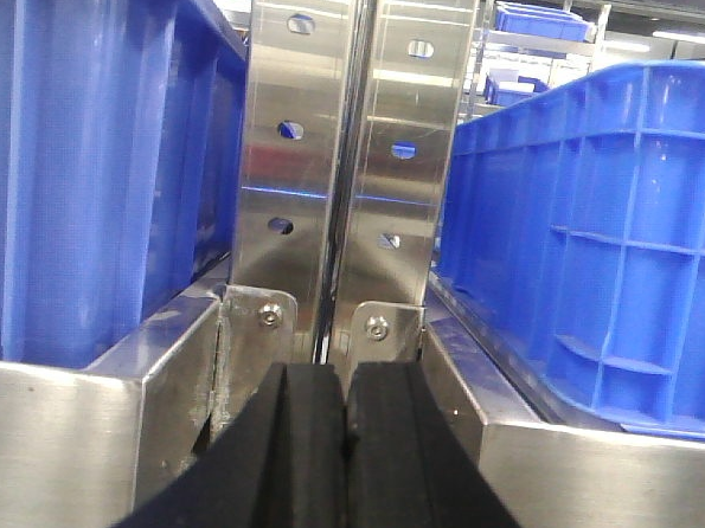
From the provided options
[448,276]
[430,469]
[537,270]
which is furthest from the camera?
[448,276]

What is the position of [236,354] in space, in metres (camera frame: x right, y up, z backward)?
(-0.064, -0.050, -0.328)

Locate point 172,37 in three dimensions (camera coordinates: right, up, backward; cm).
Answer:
(-7.5, 9.5, -24.1)

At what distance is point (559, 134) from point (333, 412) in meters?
0.29

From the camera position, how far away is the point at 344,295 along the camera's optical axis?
33.0 cm

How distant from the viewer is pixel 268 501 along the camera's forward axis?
0.07m

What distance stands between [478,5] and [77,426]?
0.834 feet

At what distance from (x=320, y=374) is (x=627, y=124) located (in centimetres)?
22.8

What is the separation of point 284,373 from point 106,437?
122mm

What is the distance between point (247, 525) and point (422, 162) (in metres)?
0.26

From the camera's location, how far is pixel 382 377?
0.10m

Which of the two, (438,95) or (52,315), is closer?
(52,315)

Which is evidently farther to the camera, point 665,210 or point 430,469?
point 665,210

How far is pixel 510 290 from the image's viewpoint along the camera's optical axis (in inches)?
16.25

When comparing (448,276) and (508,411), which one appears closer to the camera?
(508,411)

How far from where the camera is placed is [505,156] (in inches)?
17.52

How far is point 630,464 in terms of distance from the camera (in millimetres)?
219

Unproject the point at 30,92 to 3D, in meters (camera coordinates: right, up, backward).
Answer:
(-0.115, 0.061, -0.205)

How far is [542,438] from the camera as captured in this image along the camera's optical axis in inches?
8.55

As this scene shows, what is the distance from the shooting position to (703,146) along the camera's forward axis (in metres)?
0.26

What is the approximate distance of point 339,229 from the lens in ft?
1.06

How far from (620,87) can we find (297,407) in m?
0.25

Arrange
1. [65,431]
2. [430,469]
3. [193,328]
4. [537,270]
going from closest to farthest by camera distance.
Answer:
[430,469], [65,431], [193,328], [537,270]
